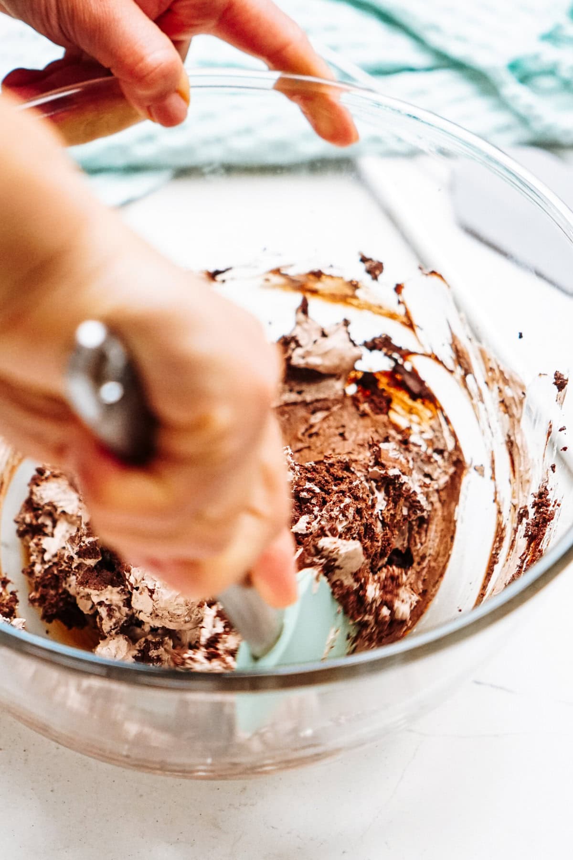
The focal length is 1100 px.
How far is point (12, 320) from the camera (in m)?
0.551
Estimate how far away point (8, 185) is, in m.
0.527
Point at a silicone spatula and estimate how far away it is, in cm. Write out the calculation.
Pixel: (134, 444)
Endpoints: (75, 346), (314, 658)
Size in the image = sqrt((314 - 75)^2 + (658 - 346)^2) = 393 px
Physical size ≈ 20.0 cm
Depth = focal length * physical size / size in the image = 1100 * 20.0 / 393 = 56.0 cm
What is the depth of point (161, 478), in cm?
55.8
